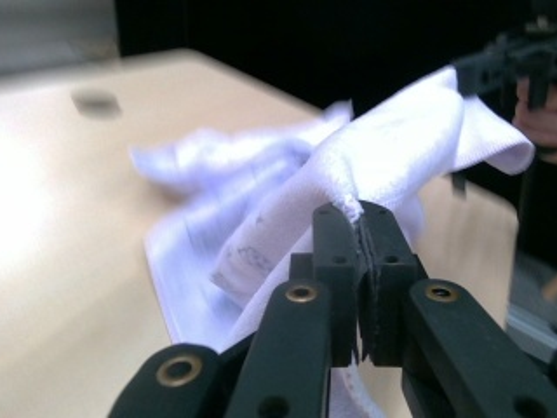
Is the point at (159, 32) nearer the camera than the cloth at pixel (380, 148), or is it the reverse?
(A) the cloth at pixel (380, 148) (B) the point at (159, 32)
(A)
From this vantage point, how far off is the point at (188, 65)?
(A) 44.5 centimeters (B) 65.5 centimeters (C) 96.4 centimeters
(B)
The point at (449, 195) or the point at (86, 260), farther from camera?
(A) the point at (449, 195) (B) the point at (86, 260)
(A)
